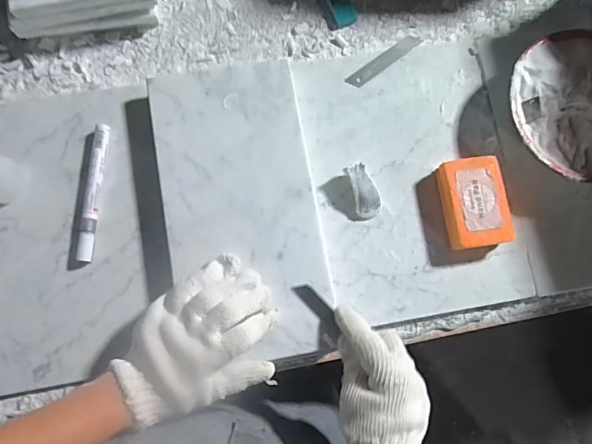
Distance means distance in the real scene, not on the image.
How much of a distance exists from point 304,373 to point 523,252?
11.80 inches

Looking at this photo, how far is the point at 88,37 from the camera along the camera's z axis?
0.509m

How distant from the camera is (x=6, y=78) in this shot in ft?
1.634

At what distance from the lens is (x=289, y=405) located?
0.540 m

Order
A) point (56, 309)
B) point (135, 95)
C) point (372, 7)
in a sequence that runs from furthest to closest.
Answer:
point (372, 7) → point (135, 95) → point (56, 309)

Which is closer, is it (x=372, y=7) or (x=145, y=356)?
(x=145, y=356)

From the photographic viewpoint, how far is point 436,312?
0.462 meters

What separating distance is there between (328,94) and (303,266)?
0.205 m

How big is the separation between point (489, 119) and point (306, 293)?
11.57 inches

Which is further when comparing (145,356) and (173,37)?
(173,37)

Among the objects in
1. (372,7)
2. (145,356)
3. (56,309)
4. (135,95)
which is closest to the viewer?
(145,356)

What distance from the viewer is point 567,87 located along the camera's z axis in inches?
18.15

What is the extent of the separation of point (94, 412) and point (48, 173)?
0.256 m

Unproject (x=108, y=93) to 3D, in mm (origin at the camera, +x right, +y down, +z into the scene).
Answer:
(-210, -144, 491)

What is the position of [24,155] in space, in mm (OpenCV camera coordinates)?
(-289, -71, 467)

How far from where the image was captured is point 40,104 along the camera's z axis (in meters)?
0.484

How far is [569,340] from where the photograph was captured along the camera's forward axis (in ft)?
4.189

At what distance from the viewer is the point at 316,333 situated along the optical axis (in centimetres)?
42.0

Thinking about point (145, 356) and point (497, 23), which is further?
point (497, 23)

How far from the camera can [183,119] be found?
456 millimetres

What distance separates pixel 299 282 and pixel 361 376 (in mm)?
105

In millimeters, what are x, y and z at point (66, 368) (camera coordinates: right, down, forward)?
(-229, 146, 438)

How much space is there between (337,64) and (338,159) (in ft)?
0.388
